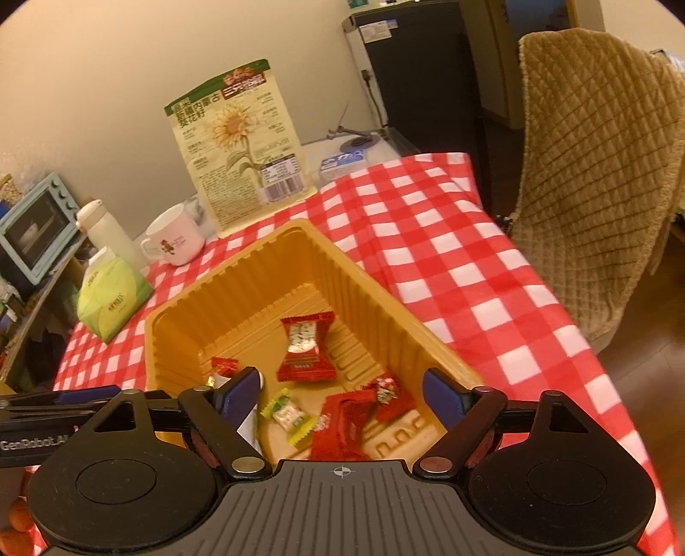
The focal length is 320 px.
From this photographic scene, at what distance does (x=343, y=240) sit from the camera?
402 millimetres

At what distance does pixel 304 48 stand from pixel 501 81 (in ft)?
6.454

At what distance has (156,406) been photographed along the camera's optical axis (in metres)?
0.080

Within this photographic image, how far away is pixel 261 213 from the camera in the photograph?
20.36 inches

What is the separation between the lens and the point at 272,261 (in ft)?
1.137

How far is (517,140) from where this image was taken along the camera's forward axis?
1.982m

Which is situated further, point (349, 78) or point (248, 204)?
point (349, 78)

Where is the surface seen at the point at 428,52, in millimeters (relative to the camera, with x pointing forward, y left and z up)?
(648, -231, 647)

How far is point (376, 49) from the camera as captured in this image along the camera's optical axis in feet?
2.097

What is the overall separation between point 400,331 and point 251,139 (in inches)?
16.62

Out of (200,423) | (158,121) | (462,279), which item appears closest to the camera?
(200,423)

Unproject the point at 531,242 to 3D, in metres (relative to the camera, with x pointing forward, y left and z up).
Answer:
(0.730, -0.499, 0.140)

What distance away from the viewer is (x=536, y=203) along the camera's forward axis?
697mm

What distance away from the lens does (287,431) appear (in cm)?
23.7

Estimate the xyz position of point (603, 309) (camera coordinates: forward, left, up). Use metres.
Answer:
(0.528, -0.572, -0.029)

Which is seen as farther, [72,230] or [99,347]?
[72,230]

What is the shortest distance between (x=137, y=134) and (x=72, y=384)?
99.5 centimetres

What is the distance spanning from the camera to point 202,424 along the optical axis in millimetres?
72

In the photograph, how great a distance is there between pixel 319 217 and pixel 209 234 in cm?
22.9

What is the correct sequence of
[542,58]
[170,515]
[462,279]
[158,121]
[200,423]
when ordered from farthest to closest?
1. [158,121]
2. [542,58]
3. [462,279]
4. [200,423]
5. [170,515]

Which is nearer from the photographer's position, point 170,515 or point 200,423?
point 170,515

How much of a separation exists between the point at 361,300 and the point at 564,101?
0.632 meters

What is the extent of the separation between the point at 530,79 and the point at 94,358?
1.047 metres
